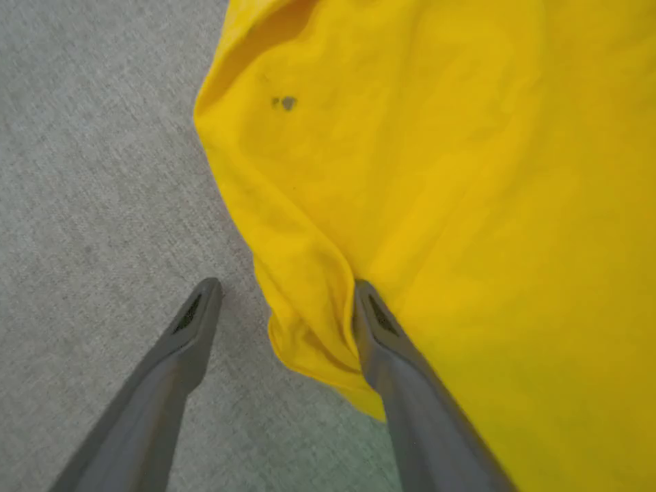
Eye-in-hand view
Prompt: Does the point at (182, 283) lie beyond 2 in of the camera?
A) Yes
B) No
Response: A

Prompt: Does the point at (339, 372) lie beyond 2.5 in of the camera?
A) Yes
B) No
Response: A

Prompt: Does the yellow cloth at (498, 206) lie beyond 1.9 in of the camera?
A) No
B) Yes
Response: B

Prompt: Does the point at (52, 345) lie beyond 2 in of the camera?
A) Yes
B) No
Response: A

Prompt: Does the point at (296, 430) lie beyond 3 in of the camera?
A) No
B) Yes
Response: B

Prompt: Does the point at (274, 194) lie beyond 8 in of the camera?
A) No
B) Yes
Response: A

